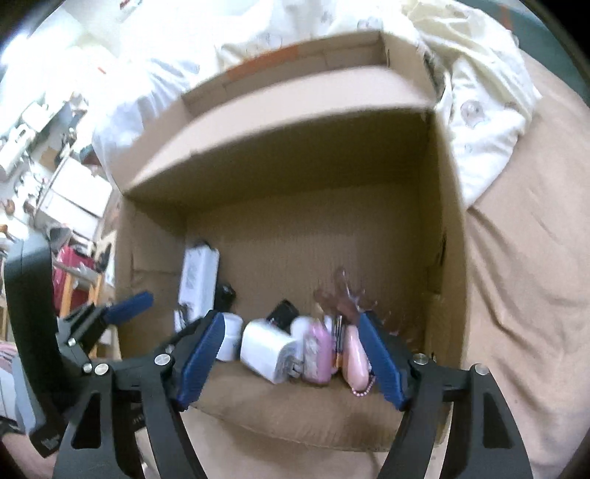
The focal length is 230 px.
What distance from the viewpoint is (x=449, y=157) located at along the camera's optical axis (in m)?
0.08

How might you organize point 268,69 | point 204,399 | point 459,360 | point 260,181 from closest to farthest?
point 459,360
point 204,399
point 260,181
point 268,69

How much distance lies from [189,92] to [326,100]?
0.848ft

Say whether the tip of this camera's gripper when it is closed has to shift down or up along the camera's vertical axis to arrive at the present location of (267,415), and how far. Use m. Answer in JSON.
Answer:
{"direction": "down", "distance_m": 0.072}

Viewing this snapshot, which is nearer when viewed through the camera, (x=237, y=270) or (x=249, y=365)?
(x=249, y=365)

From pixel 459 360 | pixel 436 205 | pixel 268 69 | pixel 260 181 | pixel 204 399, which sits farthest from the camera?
pixel 268 69

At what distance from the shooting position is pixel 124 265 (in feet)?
0.62

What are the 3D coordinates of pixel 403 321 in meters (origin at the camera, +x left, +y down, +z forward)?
(-0.092, 0.055, 0.169)

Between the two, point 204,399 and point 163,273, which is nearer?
point 204,399

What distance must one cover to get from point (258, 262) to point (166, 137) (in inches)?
8.33

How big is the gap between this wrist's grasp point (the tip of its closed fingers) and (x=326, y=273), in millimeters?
80

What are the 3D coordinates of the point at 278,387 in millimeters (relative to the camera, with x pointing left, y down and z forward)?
(12, 110, 167)

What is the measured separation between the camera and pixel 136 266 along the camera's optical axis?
205 mm

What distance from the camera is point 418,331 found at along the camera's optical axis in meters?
0.16

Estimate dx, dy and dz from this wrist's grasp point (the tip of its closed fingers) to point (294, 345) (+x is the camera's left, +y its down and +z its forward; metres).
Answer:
(0.000, 0.039, 0.051)

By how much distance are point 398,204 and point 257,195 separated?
0.14 meters

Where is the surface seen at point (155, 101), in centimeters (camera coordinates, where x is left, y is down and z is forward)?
(33.0, -36.8, 37.3)

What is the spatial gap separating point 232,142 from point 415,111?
0.356ft

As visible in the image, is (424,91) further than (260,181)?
No

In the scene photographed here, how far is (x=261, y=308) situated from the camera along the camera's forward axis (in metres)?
0.22

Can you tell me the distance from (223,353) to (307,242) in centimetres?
14.2

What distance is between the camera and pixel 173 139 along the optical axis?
0.22 metres

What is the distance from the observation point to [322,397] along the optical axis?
147mm

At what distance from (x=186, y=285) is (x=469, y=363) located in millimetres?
294

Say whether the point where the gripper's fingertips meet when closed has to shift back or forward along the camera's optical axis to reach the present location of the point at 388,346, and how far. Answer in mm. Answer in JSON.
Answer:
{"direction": "back", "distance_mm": 52}

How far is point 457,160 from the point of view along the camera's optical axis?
17.6 centimetres

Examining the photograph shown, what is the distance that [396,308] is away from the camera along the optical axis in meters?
0.17
